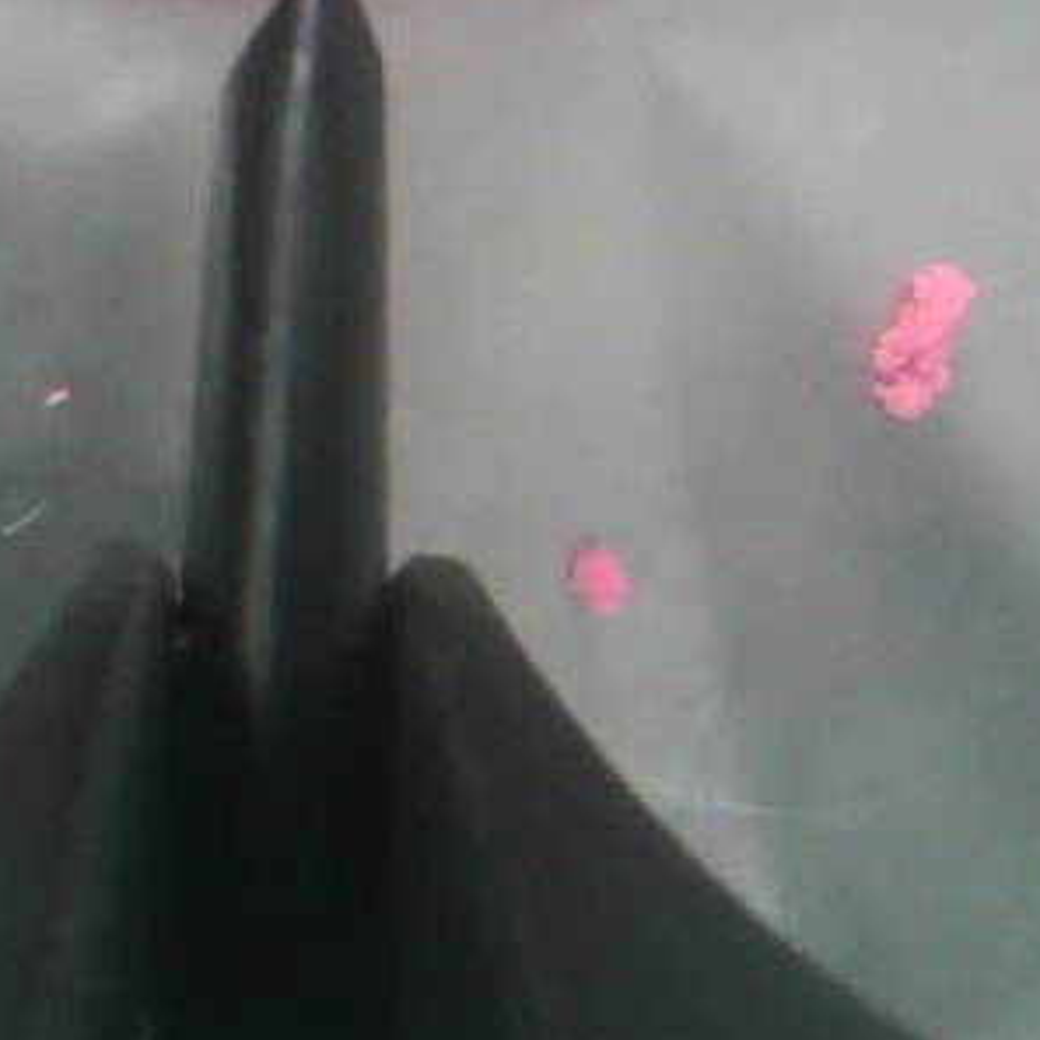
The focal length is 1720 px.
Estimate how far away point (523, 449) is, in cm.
16.3
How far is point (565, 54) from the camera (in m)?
0.17
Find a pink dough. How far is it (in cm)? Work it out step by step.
Location: (922, 327)
Edge pixels: (897, 419), (940, 267)
Apparent span = sqrt((940 - 897)^2 + (419 - 267)^2) = 158 px
Physical span: about 1.6 cm
Distance = focal length * physical span / apparent span = 1720 * 1.6 / 158 = 17.4 cm
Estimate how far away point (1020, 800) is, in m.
0.17
